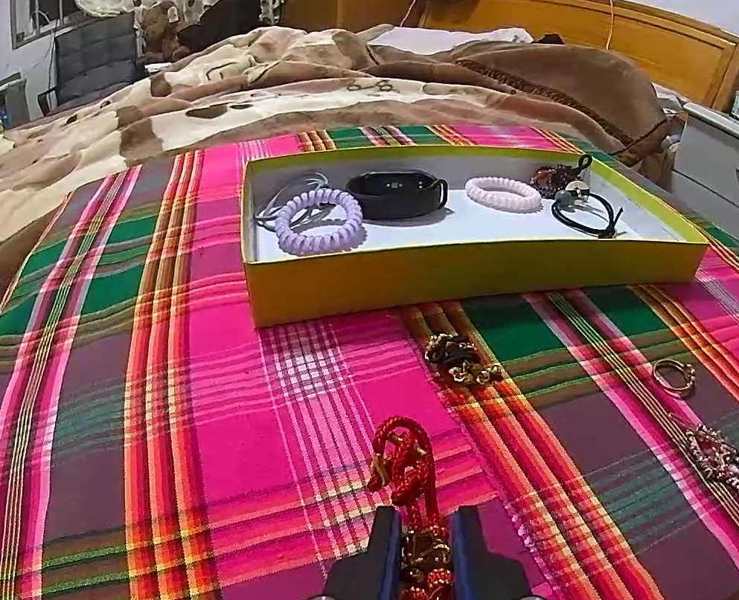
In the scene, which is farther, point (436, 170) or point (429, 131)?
point (429, 131)

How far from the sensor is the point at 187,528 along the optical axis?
0.13 m

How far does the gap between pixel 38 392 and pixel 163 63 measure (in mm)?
2351

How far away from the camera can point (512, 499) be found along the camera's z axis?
0.447 feet

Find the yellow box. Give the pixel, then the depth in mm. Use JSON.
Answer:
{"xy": [472, 283], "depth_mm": 221}

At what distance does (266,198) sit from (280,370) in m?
0.17

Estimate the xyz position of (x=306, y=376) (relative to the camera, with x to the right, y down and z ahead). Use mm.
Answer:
(-26, 30, 183)

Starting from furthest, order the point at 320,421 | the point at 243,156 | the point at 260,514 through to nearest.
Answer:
the point at 243,156 > the point at 320,421 > the point at 260,514

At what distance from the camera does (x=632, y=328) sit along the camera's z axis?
215mm

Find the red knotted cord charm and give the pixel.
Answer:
[413, 521]

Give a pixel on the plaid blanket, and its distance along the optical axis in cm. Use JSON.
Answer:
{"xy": [138, 402], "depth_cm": 17.1}

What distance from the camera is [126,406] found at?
0.556 feet

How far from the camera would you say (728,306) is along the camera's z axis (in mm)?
243

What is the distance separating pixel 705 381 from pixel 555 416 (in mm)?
97

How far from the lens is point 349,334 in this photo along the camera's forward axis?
0.20 m

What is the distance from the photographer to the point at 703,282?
26.5 cm

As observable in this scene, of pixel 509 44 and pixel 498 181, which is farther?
pixel 509 44

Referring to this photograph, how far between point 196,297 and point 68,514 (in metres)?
0.13

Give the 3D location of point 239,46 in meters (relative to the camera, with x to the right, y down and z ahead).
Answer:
(-0.437, -0.842, 1.286)

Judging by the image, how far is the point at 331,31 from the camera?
4.485ft
